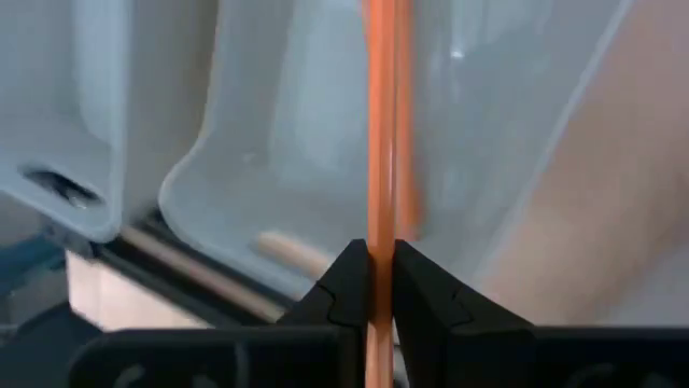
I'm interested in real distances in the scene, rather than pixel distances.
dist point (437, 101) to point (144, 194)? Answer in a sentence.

In the real scene, point (437, 101) and point (144, 194) are separated by 16.9 centimetres, point to point.

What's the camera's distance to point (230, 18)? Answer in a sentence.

Point (230, 18) has a depth from the camera of 20.2 centimetres.

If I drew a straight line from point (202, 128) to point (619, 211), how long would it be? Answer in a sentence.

The actual distance between point (202, 128) and point (619, 211) is close to 24.0 centimetres.

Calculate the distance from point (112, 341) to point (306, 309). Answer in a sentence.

The 3D distance between point (112, 341) and point (306, 309) comes to 3.4 centimetres.

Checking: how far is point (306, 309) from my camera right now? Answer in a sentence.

The estimated depth of point (306, 309) from the camera is 6.4 centimetres.

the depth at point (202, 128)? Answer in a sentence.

The photo places point (202, 128) at a depth of 22.1 centimetres.

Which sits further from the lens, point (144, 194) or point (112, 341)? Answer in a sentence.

Checking point (112, 341) against point (144, 194), the farther from the camera turns out to be point (144, 194).

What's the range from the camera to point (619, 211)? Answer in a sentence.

Point (619, 211) sits 17.6 centimetres from the camera.

